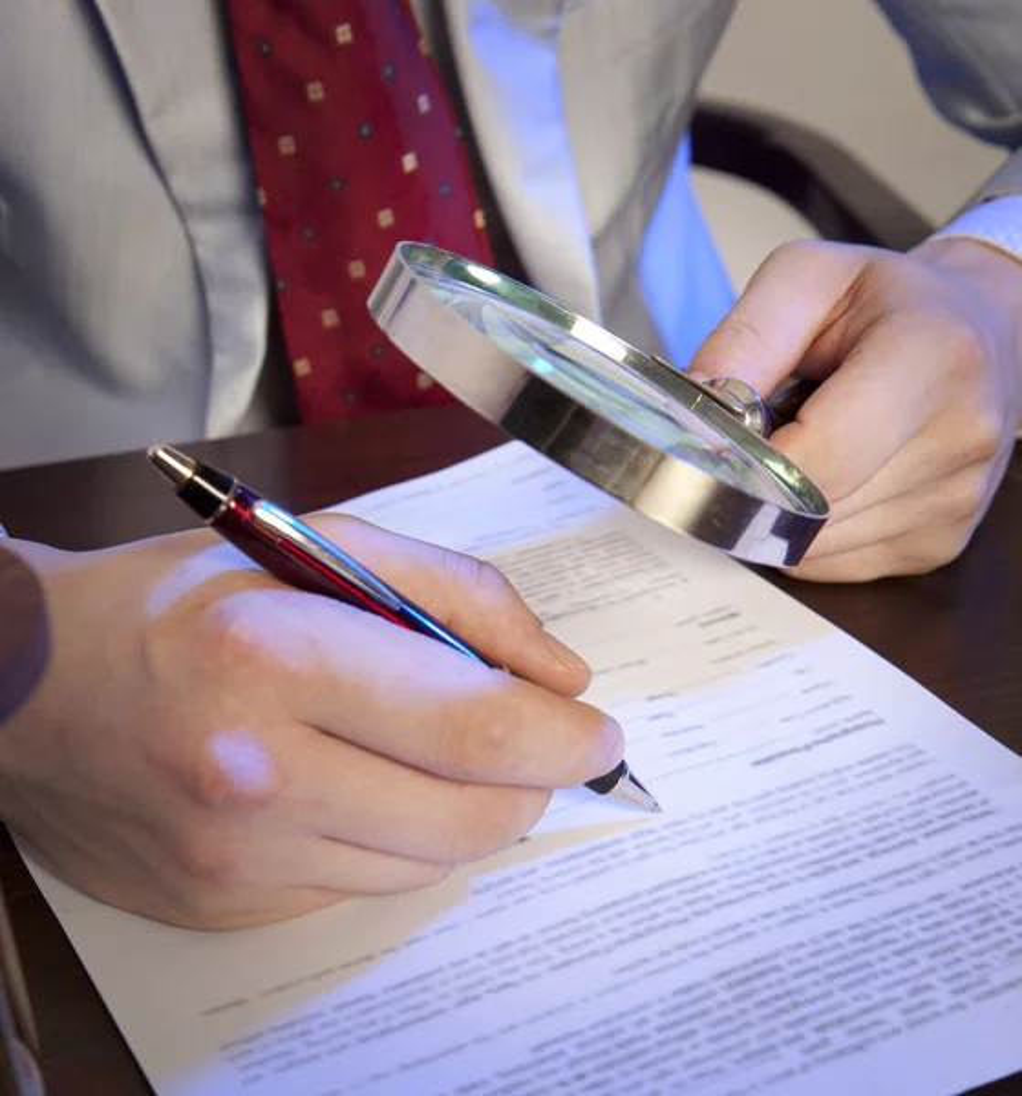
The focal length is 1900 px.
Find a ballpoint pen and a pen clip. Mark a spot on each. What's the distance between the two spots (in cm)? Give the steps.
Ballpoint pen: at (324, 570), depth ≈ 41.7 cm
Pen clip: at (324, 554), depth ≈ 41.5 cm
Offset across the image ≈ 0.4 cm
Depth offset = 41.7 − 41.5 = 0.2 cm
Total distance = √(offset across the image² + depth offset²) = √(0.4² + 0.2²) = 0.4 cm
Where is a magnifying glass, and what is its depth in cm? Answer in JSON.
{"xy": [604, 404], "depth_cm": 42.0}
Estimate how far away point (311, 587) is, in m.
0.42
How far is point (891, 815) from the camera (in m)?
0.46
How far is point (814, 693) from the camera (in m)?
0.50
